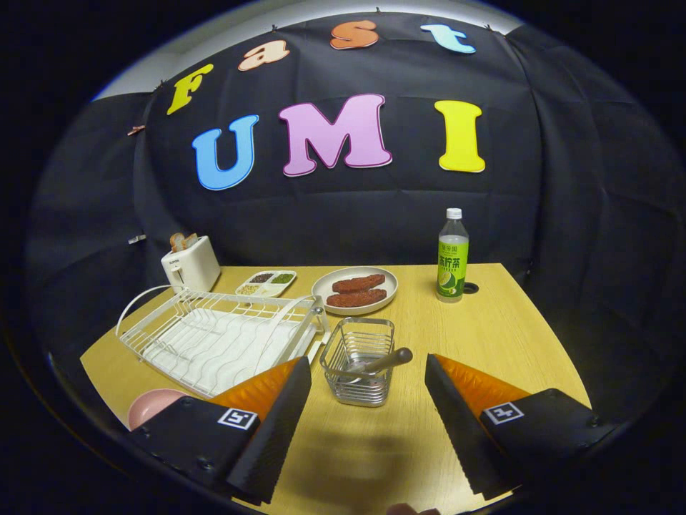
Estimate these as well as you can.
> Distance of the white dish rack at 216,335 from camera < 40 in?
yes
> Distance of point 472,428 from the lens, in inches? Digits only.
2.1
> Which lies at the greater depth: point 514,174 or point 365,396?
point 514,174
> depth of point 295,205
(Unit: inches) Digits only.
29.1
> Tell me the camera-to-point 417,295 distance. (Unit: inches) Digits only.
19.6
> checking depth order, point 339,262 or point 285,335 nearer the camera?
point 285,335
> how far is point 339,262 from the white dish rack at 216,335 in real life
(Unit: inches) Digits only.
19.2
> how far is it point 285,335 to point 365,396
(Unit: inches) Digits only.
7.8
